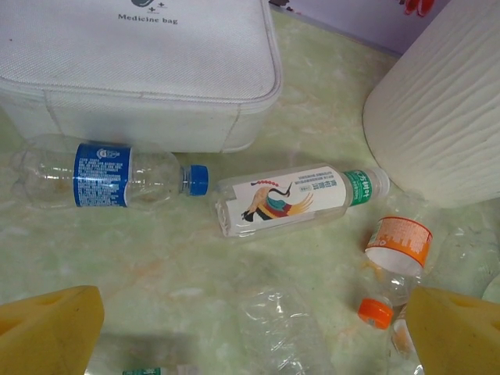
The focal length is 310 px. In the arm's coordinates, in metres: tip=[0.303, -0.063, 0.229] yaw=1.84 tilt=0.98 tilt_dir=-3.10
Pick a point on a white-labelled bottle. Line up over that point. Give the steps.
White-labelled bottle: pixel (293, 199)
Where the gripper would land: (180, 312)
Error right in the picture ≈ 0.086 m
Error up in the picture ≈ 0.099 m
Picture right, in the arm's axes = (cos(yaw), sin(yaw)) = (cos(1.84), sin(1.84)) = (-0.266, 0.964)
Picture up, in the arm's axes = (-sin(yaw), cos(yaw)) = (-0.964, -0.266)
Move = error right * picture right + error up * picture up = 0.086 * (-0.266, 0.964) + 0.099 * (-0.964, -0.266) = (-0.118, 0.057) m
Target = tip + move = (0.303, -0.063) + (-0.118, 0.057) = (0.185, -0.006) m
Length of the move = sqrt((-0.118)^2 + 0.057^2) = 0.131 m
Lined up to begin with (within 0.02 m)? 0.131 >= 0.02, so no
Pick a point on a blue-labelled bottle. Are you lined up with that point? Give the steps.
Blue-labelled bottle: pixel (101, 173)
Where the gripper would land: (180, 312)
Error right in the picture ≈ -0.081 m
Error up in the picture ≈ 0.101 m
Picture right, in the arm's axes = (cos(yaw), sin(yaw)) = (cos(1.84), sin(1.84)) = (-0.266, 0.964)
Picture up, in the arm's axes = (-sin(yaw), cos(yaw)) = (-0.964, -0.266)
Move = error right * picture right + error up * picture up = -0.081 * (-0.266, 0.964) + 0.101 * (-0.964, -0.266) = (-0.076, -0.105) m
Target = tip + move = (0.303, -0.063) + (-0.076, -0.105) = (0.227, -0.168) m
Length of the move = sqrt((-0.076)^2 + (-0.105)^2) = 0.130 m
Lined up (within 0.02 m)? 0.130 >= 0.02, so no
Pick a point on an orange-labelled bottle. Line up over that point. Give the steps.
Orange-labelled bottle: pixel (396, 246)
Where the gripper would land: (180, 312)
Error right in the picture ≈ 0.207 m
Error up in the picture ≈ 0.067 m
Picture right, in the arm's axes = (cos(yaw), sin(yaw)) = (cos(1.84), sin(1.84)) = (-0.266, 0.964)
Picture up, in the arm's axes = (-sin(yaw), cos(yaw)) = (-0.964, -0.266)
Move = error right * picture right + error up * picture up = 0.207 * (-0.266, 0.964) + 0.067 * (-0.964, -0.266) = (-0.120, 0.182) m
Target = tip + move = (0.303, -0.063) + (-0.120, 0.182) = (0.183, 0.119) m
Length of the move = sqrt((-0.120)^2 + 0.182^2) = 0.218 m
Lined up to begin with (within 0.02 m)? 0.218 >= 0.02, so no
